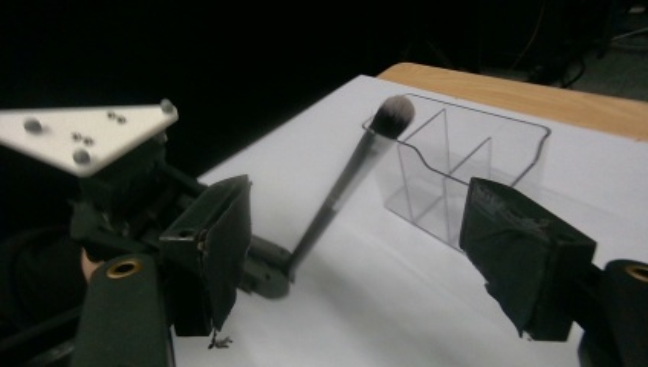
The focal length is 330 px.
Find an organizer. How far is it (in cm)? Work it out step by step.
Pixel: (462, 141)
Edge pixels: (432, 234), (485, 110)
Apparent size = sqrt((485 - 432)^2 + (234 - 110)^2) = 135 px
Actual size ≈ 11.3 cm
Depth = focal length * actual size / apparent size = 330 * 11.3 / 135 = 27.6 cm
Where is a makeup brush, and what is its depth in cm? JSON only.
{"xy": [395, 113], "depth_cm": 9.3}
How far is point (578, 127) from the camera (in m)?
0.350
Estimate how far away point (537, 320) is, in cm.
7.3
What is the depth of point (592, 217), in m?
0.271
